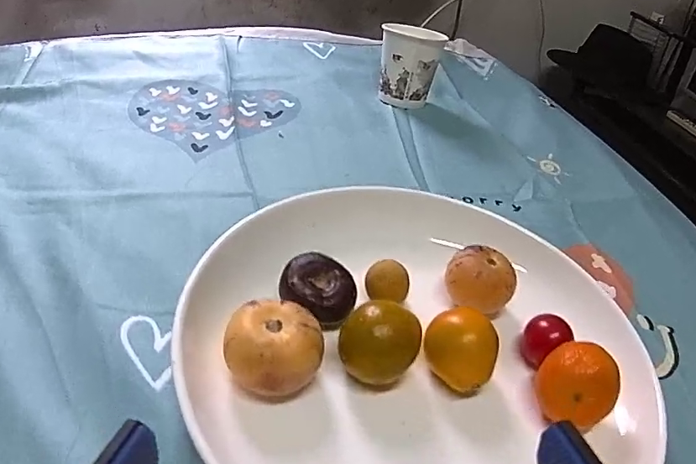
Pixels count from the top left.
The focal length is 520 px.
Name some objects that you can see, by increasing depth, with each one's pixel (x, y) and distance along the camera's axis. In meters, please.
yellow fruit: [273, 348], 0.218 m
orange fruit: [578, 383], 0.230 m
yellow fruit: [379, 340], 0.233 m
orange fruit: [461, 344], 0.242 m
red cherry tomato: [545, 332], 0.267 m
orange fruit: [481, 278], 0.280 m
yellow fruit: [389, 279], 0.280 m
paper cup: [410, 54], 0.491 m

